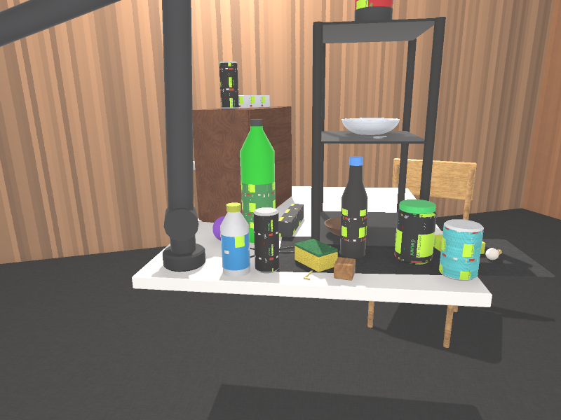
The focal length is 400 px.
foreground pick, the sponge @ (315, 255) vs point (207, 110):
The sponge @ (315, 255).
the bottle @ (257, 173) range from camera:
0.978 metres.
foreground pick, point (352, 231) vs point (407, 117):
Point (352, 231).
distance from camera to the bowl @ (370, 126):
1.029 metres.
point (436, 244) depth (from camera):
0.969 metres.
